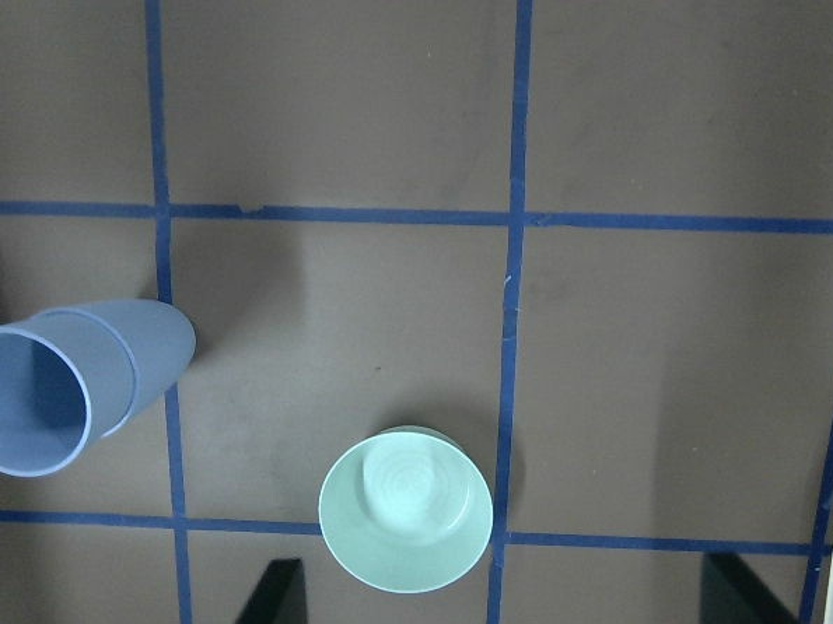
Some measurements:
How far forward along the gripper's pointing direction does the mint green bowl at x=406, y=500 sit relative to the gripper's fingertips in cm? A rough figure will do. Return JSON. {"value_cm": 31}
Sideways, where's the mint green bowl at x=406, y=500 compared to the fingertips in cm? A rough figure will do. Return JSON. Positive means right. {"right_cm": -5}
